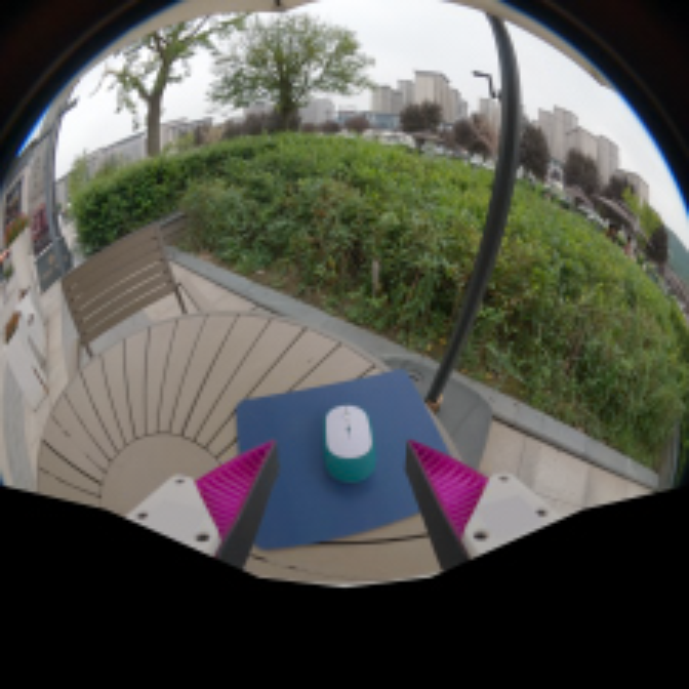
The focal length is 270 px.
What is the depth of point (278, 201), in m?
1.912
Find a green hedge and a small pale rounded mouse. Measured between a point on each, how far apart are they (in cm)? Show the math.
Green hedge: at (567, 327), depth ≈ 109.3 cm
Small pale rounded mouse: at (349, 453), depth ≈ 26.5 cm
Gap in the image plane ≈ 124.0 cm
Depth gap = 109.3 - 26.5 = 82.8 cm
Distance = √(gap in the image plane² + depth gap²) = √(124.0² + 82.8²) = 149.1 cm
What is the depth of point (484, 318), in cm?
120.6
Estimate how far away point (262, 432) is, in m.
0.317
